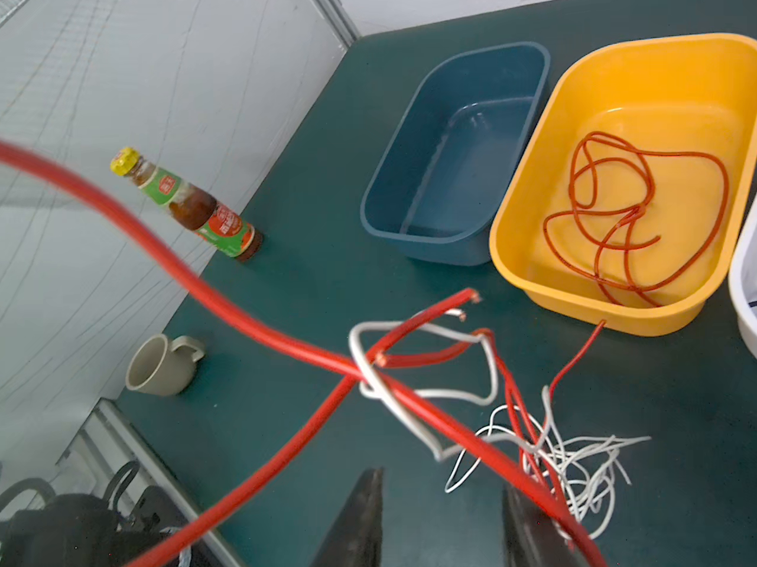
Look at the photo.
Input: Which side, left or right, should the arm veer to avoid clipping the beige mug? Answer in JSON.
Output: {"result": "right"}
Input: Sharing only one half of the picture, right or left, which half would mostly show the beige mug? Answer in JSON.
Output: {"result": "left"}
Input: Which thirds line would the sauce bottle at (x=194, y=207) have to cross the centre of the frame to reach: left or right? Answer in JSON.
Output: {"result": "right"}
